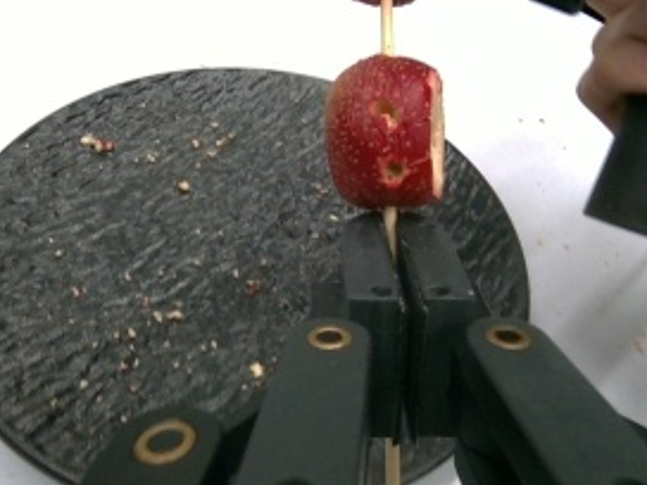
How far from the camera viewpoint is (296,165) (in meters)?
0.239

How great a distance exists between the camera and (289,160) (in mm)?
240

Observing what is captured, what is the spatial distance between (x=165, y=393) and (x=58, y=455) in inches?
1.28

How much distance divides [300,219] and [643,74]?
13.3 cm

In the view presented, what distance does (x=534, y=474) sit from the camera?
53 mm

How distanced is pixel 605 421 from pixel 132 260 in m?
0.170

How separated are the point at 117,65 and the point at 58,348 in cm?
18.6

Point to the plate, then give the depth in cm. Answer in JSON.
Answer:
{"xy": [127, 236], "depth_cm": 19.8}

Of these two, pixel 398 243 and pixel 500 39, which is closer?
pixel 398 243

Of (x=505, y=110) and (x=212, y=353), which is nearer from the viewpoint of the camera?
(x=212, y=353)

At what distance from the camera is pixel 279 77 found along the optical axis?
264 mm

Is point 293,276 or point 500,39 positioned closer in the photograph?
point 293,276

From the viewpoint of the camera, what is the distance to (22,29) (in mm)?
296

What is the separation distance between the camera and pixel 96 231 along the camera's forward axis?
0.196 metres

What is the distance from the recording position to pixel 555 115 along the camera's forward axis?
32.4cm

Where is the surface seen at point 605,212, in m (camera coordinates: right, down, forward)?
(0.079, -0.008, 0.141)

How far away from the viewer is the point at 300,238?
0.213 metres

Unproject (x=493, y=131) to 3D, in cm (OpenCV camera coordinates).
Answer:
(10.1, -6.6, 30.2)
